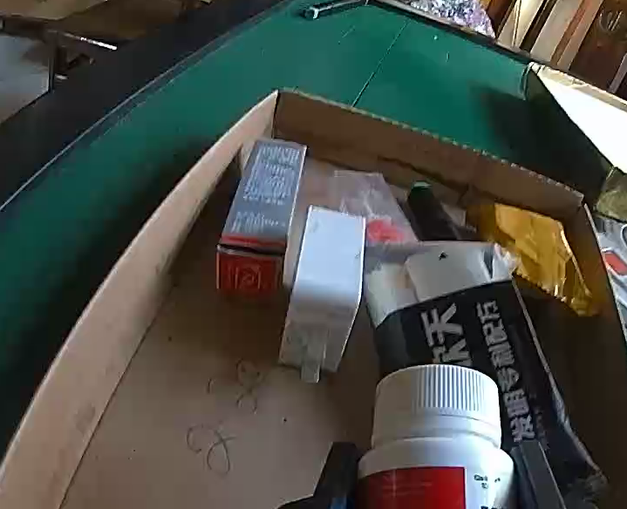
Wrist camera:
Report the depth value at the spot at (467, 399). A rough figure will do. The spot at (467, 399) is at a depth of 10 cm.
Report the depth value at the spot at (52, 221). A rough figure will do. The spot at (52, 221) is at a depth of 24 cm.
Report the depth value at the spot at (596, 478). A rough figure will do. The spot at (596, 478) is at a depth of 16 cm.
